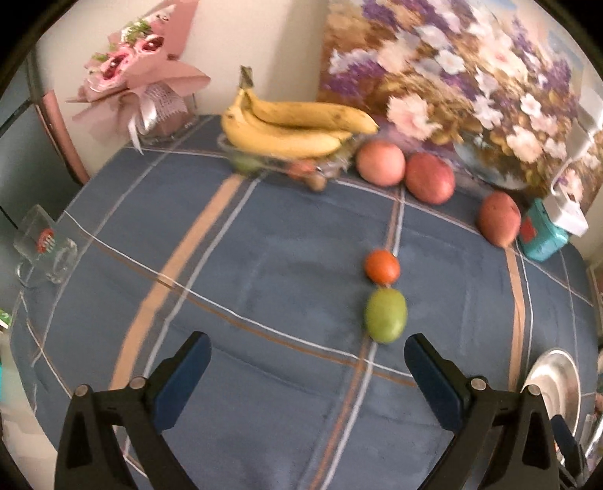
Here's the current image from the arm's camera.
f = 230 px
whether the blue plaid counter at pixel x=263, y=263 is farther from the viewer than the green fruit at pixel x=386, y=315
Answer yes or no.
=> yes
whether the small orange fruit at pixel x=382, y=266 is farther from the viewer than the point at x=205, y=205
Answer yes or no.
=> no
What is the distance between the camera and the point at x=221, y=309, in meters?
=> Close to 0.217 meters.
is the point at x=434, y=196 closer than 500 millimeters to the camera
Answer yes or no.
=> yes
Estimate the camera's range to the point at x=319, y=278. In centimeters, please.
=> It's roughly 23.9 centimeters from the lens.
